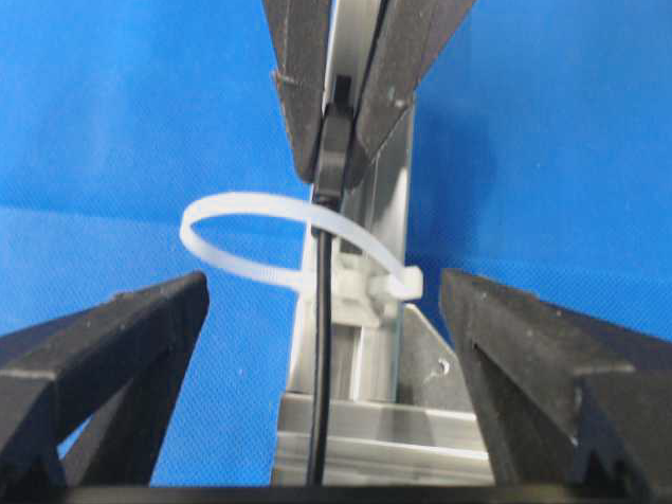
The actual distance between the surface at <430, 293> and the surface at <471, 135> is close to 6.5 cm.
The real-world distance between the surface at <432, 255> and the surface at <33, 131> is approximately 14.7 cm.
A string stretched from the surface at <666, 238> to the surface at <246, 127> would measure 15.2 cm.
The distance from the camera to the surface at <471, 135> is 25.2 cm.
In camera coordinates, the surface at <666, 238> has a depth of 23.8 cm.
